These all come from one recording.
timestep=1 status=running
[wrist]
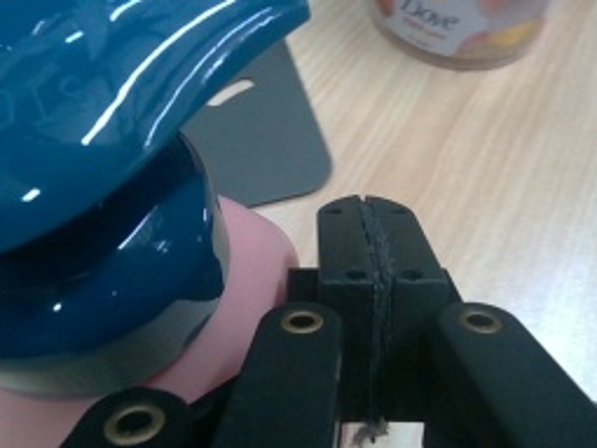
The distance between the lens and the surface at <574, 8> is 28.2 cm.
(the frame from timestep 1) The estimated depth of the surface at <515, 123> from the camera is 23.8 cm.
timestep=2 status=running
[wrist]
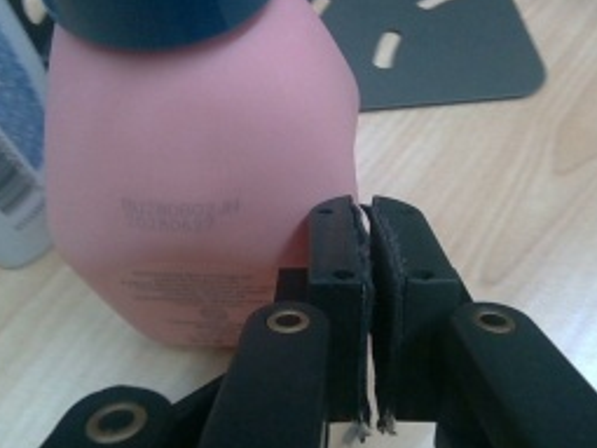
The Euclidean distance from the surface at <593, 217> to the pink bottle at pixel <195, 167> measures 15.6 cm.
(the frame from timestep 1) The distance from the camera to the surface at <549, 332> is 18.5 cm.
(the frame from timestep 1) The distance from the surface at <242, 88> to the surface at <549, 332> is 17.2 cm.
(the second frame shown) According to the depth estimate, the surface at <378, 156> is 20.3 cm from the camera.
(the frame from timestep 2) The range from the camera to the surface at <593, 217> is 18.7 cm.
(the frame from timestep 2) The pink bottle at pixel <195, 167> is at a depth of 10.3 cm.
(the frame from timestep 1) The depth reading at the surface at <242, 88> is 24.8 cm.
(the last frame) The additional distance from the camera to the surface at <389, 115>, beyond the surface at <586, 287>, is 3.9 cm.
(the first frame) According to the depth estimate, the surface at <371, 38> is 26.9 cm from the camera.
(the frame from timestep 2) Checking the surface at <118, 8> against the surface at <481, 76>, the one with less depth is the surface at <118, 8>.
